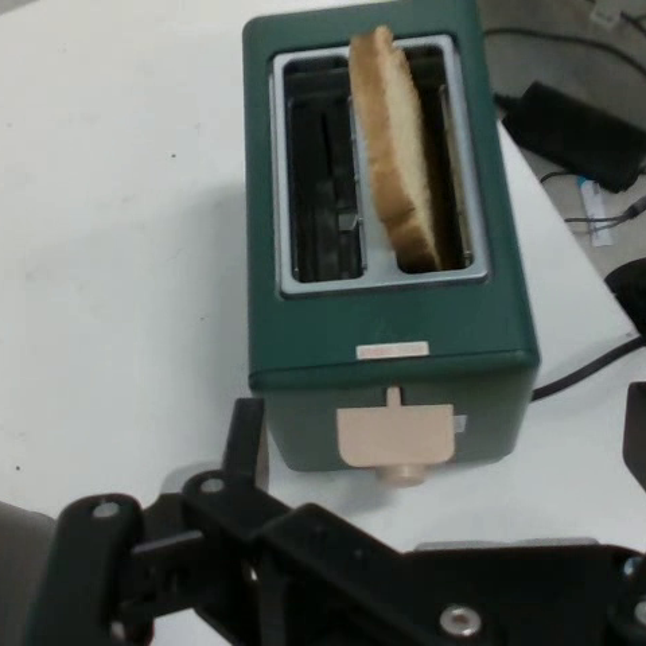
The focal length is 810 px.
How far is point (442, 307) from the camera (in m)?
0.351
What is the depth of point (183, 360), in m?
0.532
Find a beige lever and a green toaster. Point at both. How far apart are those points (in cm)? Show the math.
Beige lever: pixel (396, 436), depth ≈ 34.6 cm
Green toaster: pixel (393, 316), depth ≈ 35.2 cm
Difference across the image ≈ 5.1 cm
Depth difference = 35.2 − 34.6 = 0.6 cm
Total distance = √(difference across the image² + depth difference²) = √(5.1² + 0.6²) = 5.1 cm
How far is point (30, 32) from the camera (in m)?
0.680
